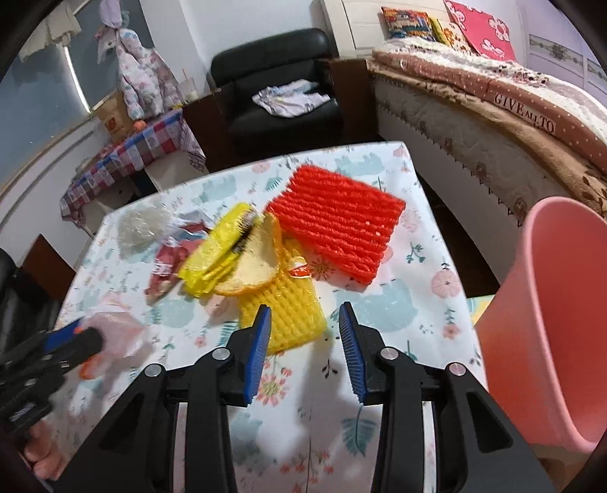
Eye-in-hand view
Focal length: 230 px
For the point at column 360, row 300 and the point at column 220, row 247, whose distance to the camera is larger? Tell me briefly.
The point at column 220, row 247 is further away.
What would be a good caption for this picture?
A gripper reaches toward wrappers and colourful foam netting on a flowery tablecloth in a bedroom.
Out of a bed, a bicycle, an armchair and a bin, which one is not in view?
Bicycle
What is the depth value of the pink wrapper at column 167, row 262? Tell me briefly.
About 18.1 cm.
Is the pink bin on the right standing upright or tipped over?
standing upright
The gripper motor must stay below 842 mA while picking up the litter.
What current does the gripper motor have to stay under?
842 mA
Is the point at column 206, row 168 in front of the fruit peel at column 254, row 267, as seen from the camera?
No
